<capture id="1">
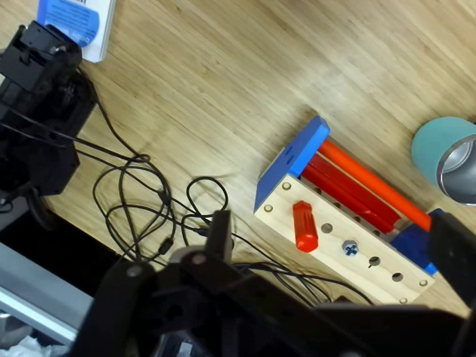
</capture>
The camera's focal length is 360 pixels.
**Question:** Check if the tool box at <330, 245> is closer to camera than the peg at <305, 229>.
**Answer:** No

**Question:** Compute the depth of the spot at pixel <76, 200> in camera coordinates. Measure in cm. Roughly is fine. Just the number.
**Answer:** 61

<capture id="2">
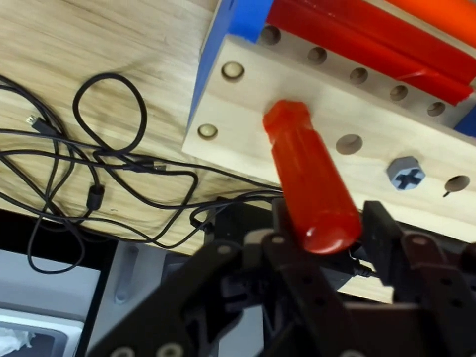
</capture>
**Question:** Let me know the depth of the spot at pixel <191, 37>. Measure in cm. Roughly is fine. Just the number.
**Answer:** 28

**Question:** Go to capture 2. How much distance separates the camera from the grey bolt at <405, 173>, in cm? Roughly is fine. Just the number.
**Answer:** 20

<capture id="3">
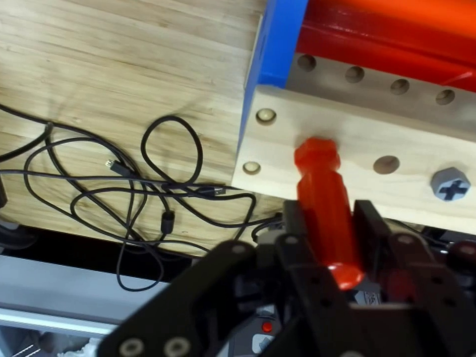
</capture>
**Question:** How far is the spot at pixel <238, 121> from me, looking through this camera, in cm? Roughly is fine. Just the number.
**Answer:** 34

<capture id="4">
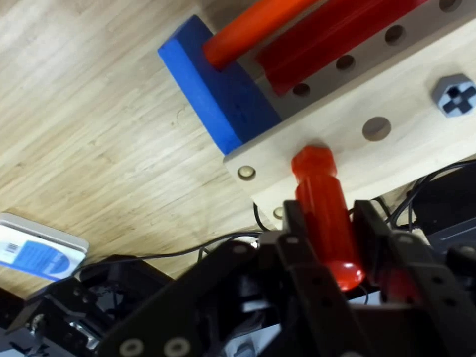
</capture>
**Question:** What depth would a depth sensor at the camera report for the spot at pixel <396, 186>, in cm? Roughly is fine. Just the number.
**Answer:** 21

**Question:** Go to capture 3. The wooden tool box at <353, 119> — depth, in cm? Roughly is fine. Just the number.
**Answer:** 19

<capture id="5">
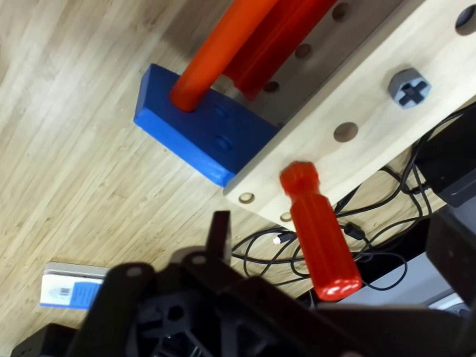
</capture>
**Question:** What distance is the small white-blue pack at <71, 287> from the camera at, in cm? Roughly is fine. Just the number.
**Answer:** 49

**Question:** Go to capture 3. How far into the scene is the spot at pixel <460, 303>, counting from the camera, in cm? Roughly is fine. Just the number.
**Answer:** 8

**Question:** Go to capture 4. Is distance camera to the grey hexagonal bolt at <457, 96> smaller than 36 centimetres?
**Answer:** Yes

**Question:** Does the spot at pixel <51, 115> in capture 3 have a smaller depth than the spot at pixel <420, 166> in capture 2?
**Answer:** No

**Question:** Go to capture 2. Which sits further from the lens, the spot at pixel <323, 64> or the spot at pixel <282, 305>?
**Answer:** spot at pixel <323, 64>

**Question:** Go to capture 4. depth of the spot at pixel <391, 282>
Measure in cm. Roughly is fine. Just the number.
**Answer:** 12

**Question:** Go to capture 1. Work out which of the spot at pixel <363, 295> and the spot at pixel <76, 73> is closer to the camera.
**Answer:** spot at pixel <76, 73>

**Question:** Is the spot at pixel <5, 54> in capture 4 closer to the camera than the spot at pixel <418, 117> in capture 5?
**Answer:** No

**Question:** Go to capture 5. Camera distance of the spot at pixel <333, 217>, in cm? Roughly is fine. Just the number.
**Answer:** 20

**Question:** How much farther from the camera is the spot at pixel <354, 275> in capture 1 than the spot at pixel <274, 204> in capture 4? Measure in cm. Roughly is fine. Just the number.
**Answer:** 25

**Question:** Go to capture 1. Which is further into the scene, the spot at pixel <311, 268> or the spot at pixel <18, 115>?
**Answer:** spot at pixel <311, 268>

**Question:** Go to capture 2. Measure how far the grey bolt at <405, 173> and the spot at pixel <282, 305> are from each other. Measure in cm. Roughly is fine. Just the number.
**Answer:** 14

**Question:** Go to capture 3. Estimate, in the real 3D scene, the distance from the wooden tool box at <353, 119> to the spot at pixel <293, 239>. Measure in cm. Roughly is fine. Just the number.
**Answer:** 9

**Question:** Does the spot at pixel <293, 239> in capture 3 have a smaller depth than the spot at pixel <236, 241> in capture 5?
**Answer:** Yes

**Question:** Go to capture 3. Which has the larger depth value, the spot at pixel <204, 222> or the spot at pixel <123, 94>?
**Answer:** spot at pixel <204, 222>

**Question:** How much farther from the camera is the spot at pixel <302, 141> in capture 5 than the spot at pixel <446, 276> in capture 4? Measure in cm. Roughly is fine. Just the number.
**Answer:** 12

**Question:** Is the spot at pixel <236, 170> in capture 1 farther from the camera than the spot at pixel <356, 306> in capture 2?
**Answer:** Yes

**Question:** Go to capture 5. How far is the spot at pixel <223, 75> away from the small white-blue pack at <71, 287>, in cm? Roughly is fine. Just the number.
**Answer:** 35

